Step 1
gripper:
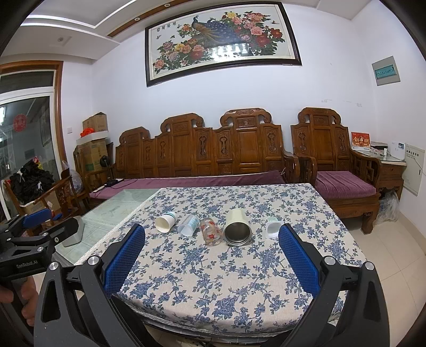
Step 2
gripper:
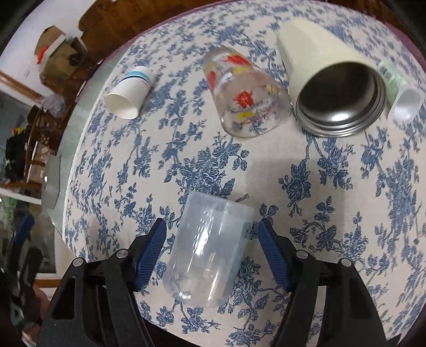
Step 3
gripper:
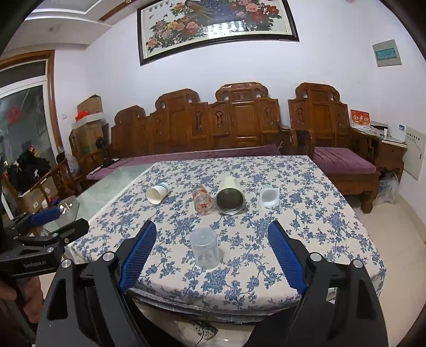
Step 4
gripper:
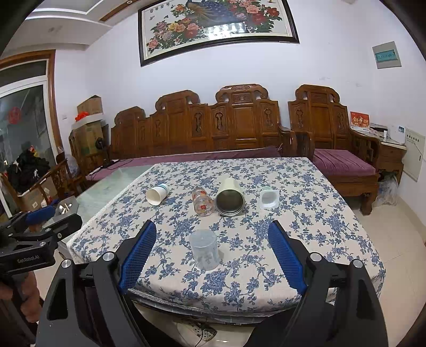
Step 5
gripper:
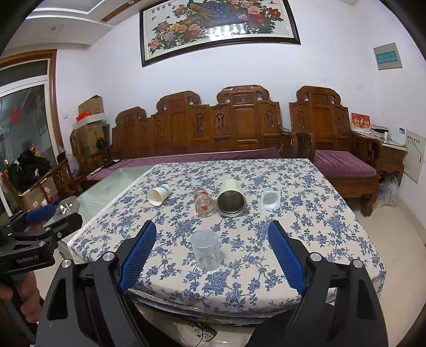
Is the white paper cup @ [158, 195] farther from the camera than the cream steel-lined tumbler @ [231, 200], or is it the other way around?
the white paper cup
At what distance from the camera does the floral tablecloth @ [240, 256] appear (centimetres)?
That's 35.0 cm.
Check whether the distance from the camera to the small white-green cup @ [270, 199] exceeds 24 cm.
Yes
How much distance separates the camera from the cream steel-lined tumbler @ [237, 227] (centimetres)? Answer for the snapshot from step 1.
51.0 cm.
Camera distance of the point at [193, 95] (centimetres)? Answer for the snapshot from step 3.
That's 153.4 cm.
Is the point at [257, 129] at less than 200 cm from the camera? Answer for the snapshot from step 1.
Yes
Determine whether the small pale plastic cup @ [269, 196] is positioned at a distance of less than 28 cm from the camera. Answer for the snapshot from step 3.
No
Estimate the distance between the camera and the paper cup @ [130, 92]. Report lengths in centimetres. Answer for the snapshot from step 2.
Close to 20.5 cm.
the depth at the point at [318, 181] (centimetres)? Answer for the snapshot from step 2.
Roughly 12.6 cm.
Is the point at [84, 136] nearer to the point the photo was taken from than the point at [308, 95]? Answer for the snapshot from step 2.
No
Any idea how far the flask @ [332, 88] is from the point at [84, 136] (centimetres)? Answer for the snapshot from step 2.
About 53.4 cm apart.
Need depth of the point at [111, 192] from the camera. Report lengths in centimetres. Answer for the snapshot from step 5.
About 77.3 cm.
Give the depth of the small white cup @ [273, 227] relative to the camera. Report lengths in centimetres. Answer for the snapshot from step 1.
Its depth is about 49.9 cm.
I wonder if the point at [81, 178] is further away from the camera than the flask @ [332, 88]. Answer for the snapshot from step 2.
Yes
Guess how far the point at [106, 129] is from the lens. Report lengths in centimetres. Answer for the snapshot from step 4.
Estimated at 196.0 cm.
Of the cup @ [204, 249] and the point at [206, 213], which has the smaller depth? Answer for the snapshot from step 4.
The cup @ [204, 249] sits closer.
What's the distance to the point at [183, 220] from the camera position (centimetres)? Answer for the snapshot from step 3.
The camera is 49.5 cm from the point at [183, 220].
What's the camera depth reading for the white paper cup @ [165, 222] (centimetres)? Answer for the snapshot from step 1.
About 59.8 cm from the camera.
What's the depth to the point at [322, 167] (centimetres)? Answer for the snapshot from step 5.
92.5 cm, roughly.
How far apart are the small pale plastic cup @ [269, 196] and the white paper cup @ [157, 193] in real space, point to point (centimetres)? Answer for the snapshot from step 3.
Best guess: 39.5 cm.
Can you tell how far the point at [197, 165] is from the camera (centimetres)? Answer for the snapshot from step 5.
96.9 cm.
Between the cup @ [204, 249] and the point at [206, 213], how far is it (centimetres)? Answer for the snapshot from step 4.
Somewhere around 22.8 cm.
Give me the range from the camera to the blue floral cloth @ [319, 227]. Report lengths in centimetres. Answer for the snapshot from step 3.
Roughly 36.9 cm from the viewpoint.
